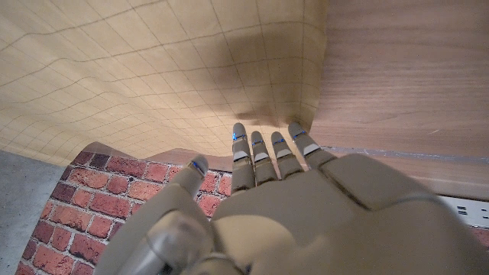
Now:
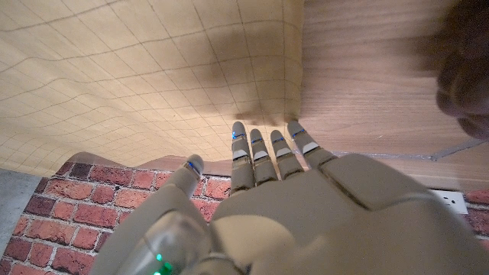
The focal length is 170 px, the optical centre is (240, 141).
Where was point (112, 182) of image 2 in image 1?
[127, 173]
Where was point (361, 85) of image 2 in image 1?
[428, 54]
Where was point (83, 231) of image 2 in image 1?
[98, 220]
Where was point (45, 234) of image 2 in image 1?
[65, 220]
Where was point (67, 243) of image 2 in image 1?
[83, 230]
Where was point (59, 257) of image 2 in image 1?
[76, 242]
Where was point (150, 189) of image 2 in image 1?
[163, 182]
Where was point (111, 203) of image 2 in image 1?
[124, 194]
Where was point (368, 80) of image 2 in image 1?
[442, 45]
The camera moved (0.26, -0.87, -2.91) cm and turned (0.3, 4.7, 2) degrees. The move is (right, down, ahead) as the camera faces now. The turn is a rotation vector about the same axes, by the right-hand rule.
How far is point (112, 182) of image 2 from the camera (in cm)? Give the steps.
In image 1: (127, 173)
Lens distortion: small
Without the rotation = (127, 173) rotated by (-0.3, -4.7, -2) degrees = (107, 180)
Parallax in x = 107 - 112 = -5 px, too small to triangulate
Estimated depth: about 64.2 cm
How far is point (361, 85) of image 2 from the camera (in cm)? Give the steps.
In image 1: (428, 54)
Lens distortion: small, but non-square pixels can throw off triangulation
Estimated depth: about 14.0 cm
